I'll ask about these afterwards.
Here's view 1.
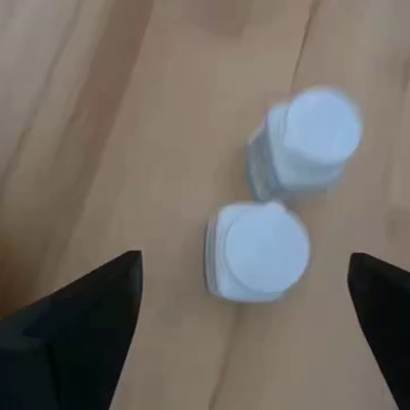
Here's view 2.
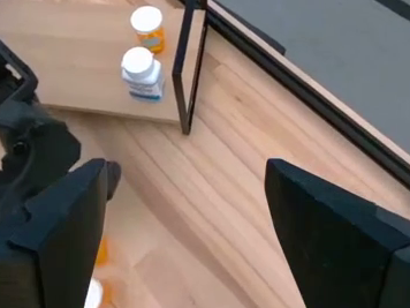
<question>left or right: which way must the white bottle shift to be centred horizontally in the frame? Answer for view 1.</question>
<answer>left</answer>
